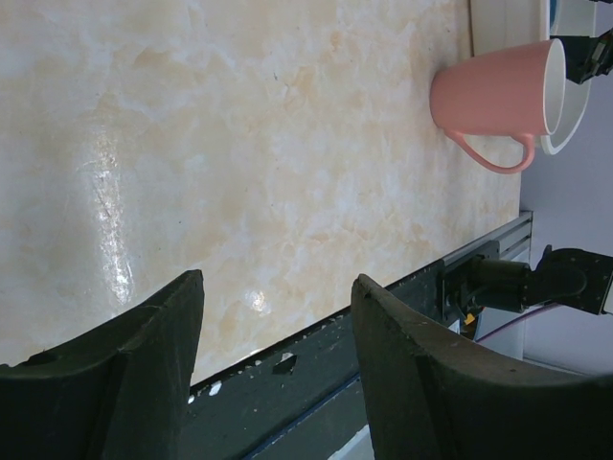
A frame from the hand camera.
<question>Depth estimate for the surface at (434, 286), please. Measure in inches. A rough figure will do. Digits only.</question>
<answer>19</answer>
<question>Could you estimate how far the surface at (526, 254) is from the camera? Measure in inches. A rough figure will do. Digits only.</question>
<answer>31</answer>
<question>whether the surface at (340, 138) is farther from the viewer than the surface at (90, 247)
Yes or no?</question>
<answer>yes</answer>
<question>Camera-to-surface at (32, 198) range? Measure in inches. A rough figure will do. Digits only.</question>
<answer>6</answer>
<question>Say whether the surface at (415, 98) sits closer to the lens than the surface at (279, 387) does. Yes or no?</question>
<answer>no</answer>
